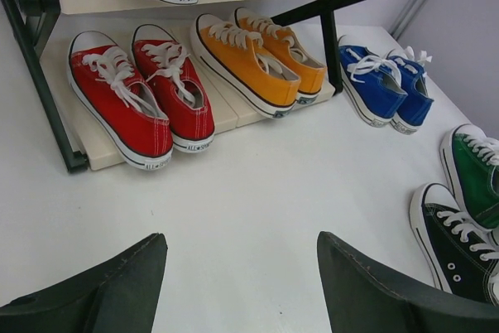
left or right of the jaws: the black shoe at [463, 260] right
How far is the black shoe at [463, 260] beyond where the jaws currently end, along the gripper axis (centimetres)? 13.8
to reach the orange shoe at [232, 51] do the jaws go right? nope
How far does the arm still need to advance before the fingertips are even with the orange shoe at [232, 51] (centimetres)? 43.1
